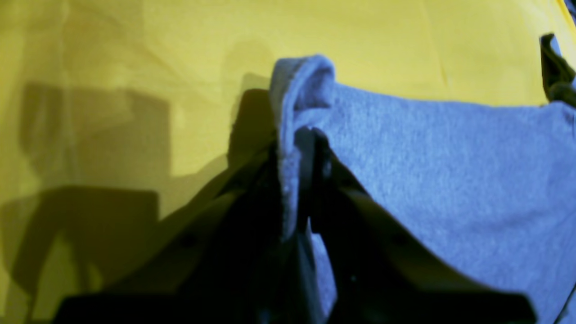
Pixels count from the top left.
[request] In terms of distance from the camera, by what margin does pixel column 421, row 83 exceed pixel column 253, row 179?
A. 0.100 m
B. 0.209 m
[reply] A
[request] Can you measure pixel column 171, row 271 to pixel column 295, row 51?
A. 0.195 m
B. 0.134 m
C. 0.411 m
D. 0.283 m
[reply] B
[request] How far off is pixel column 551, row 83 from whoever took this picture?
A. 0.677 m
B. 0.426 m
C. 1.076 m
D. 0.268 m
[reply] D
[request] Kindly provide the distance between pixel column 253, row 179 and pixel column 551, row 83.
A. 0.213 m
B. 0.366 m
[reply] B
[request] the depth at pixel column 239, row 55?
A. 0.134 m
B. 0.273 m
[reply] A
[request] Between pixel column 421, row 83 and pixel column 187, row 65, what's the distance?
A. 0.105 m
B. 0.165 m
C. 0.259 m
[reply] B
